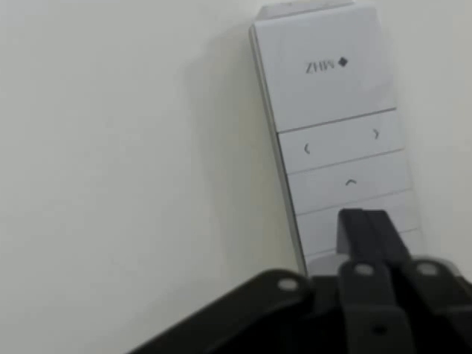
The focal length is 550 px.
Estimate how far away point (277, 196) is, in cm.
19.2
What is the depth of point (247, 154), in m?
0.190
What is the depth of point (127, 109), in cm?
18.4
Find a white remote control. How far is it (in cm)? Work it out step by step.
Location: (323, 67)
Opposite edges: (274, 144), (398, 118)
Span in pixels = √((398 - 274)² + (144 - 118)²) = 127 px
Real span ≈ 4.3 cm
Distance from the camera = focal length × real span / span in pixels = 550 × 4.3 / 127 = 18.6 cm
